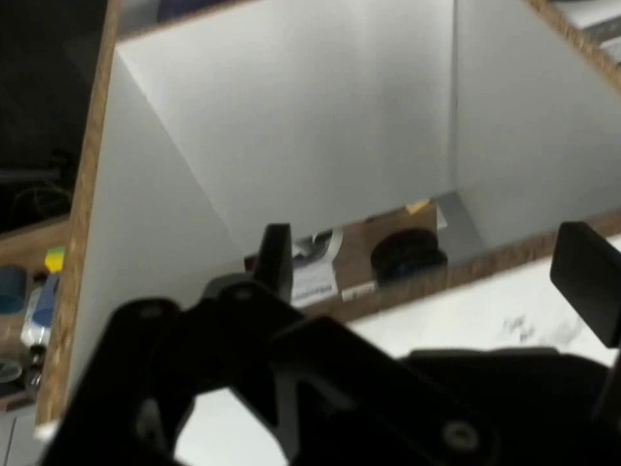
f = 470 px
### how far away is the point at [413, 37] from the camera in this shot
About 429 millimeters from the camera.

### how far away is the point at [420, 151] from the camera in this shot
About 510 millimeters from the camera.

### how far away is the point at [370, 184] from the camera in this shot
About 531 millimeters from the camera.

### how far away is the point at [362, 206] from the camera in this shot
About 550 millimeters from the camera.

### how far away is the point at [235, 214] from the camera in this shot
About 536 millimeters from the camera.

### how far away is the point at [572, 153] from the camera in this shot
About 294 millimeters from the camera.

